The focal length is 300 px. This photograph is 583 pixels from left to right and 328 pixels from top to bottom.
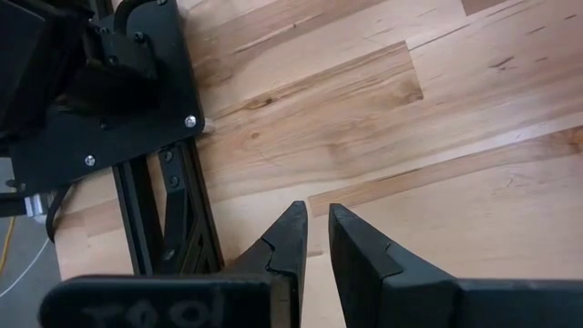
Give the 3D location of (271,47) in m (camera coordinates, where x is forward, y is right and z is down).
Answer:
(0.234, -0.018, -0.094)

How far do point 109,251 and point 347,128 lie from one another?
25.0 cm

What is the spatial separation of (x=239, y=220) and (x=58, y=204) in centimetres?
19.7

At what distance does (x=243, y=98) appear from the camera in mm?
241

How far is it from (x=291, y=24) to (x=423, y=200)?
165 millimetres

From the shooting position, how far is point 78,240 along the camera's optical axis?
0.29 meters

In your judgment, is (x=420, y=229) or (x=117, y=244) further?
(x=117, y=244)

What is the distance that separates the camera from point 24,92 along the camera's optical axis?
13.5 centimetres

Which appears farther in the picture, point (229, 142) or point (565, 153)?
point (229, 142)

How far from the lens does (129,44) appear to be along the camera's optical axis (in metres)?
0.21

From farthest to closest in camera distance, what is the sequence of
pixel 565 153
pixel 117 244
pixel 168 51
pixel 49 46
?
pixel 117 244, pixel 168 51, pixel 565 153, pixel 49 46

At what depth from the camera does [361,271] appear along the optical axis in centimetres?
7.0

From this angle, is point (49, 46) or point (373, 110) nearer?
point (49, 46)

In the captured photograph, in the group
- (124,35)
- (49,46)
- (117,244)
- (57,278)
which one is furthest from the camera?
(57,278)

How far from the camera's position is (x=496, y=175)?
186 mm

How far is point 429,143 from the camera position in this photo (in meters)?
0.20

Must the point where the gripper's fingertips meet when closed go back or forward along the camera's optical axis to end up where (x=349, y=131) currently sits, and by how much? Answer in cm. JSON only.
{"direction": "forward", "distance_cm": 10.5}

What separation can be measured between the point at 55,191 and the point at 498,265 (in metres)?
0.39

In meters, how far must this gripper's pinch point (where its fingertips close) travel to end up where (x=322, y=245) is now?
0.12

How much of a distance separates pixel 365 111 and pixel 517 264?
0.14 meters

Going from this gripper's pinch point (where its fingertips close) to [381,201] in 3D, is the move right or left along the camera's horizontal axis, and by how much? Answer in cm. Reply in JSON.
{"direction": "right", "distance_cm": 5.2}

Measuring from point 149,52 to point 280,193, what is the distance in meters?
0.15

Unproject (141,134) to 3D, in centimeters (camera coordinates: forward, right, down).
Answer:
(24.0, -12.4, -2.6)

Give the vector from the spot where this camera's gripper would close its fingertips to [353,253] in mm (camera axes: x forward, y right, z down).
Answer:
(-35, 5, 3)

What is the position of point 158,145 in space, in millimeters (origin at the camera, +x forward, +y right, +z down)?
(235, -107, -17)

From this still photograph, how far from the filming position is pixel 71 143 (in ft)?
0.86

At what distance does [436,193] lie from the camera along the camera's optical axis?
19.7 centimetres
